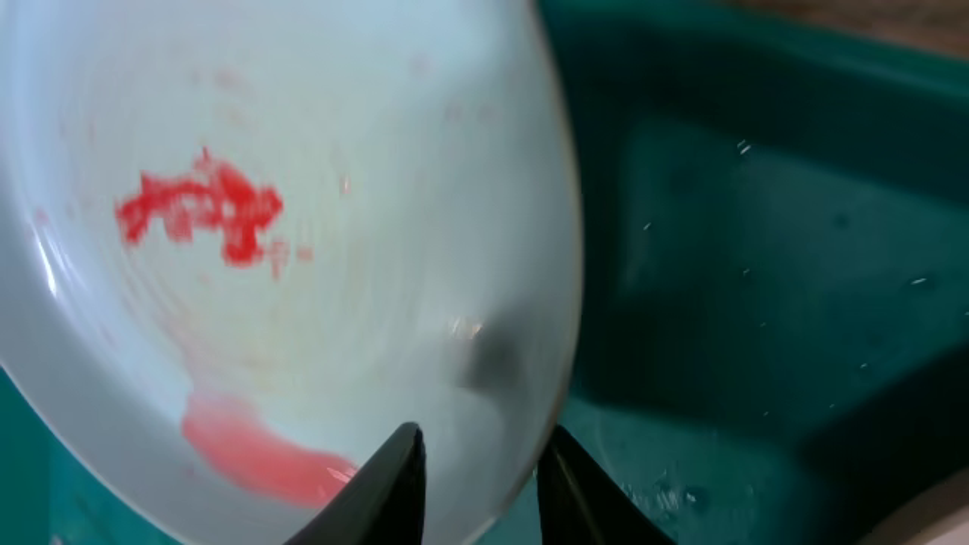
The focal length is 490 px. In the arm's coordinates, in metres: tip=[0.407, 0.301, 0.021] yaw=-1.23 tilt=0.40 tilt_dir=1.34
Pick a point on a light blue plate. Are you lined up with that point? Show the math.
Light blue plate: at (305, 227)
Spot straight below the gripper: (496, 423)
Error right in the image ≈ -0.047 m
Error up in the image ≈ 0.040 m
Image right, in the arm's axes = (cos(yaw), sin(yaw)) = (cos(-1.23), sin(-1.23)) = (0.334, -0.942)
Image up, in the arm's axes = (-sin(yaw), cos(yaw)) = (0.942, 0.334)
Move = error right * image right + error up * image up = -0.047 * (0.334, -0.942) + 0.040 * (0.942, 0.334) = (0.022, 0.058) m
New position = tip + move = (0.407, 0.301) + (0.022, 0.058) = (0.429, 0.359) m
Distance to move = sqrt(0.022^2 + 0.058^2) = 0.062 m
Lined up (within 0.02 m)? 0.062 >= 0.02, so no
